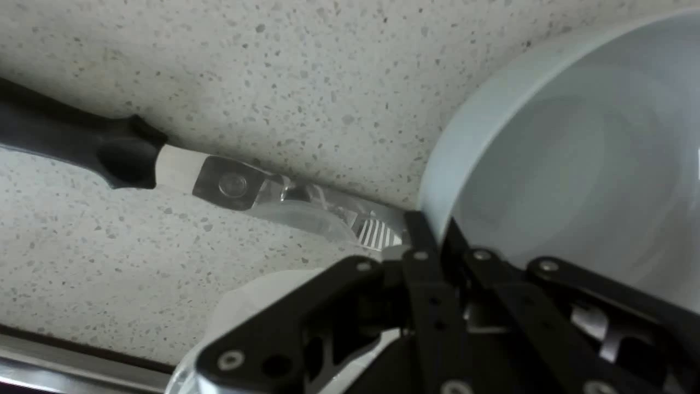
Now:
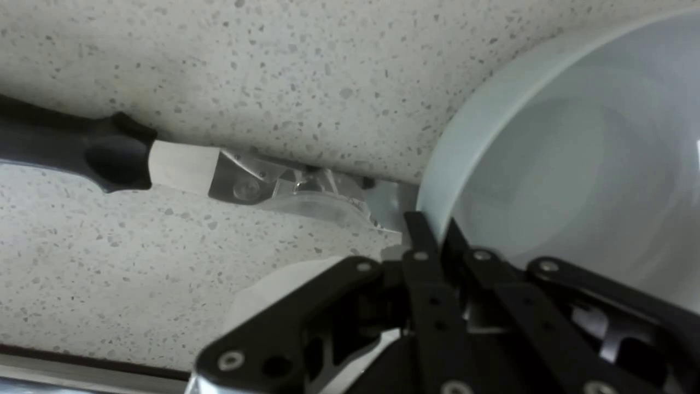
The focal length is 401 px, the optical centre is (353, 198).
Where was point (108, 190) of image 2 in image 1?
[115, 186]
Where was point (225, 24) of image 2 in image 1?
[244, 46]
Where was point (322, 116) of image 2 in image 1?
[324, 138]
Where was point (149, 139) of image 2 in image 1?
[159, 142]
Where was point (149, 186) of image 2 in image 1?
[153, 186]
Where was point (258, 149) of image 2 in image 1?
[260, 161]
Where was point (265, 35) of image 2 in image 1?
[280, 60]
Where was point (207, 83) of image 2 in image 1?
[220, 97]
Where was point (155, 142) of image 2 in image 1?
[164, 146]
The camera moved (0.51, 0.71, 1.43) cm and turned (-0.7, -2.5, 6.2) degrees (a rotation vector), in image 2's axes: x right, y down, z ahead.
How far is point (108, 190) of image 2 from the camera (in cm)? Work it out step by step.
Match in image 1: (115, 186)
Lens distortion: small
With the camera's turn undone = (115, 186) rotated by (0.7, 2.5, -6.2) degrees = (138, 206)
Disparity in x = 138 - 108 = 30 px
Pixels from centre = 138 - 353 = -215 px
Depth = (focal length × move right - pixels from centre × move ahead) / disparity = (401 × 0.51 - (-215) × 1.43) / 30 = (204.51 - (-307.45)) / 30 = 511.96 / 30 = 17.1 cm
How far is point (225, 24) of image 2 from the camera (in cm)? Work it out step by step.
Match in image 1: (244, 46)
Lens distortion: small
With the camera's turn undone = (244, 46) rotated by (0.7, 2.5, -6.2) degrees = (246, 54)
Disparity in y = 54 - 24 = 30 px
Pixels from centre = 54 - 198 = -144 px
Depth = (focal length × move down - pixels from centre × move ahead) / disparity = (401 × 0.71 - (-144) × 1.43) / 30 = (284.71 - (-205.92)) / 30 = 490.63 / 30 = 16.4 cm
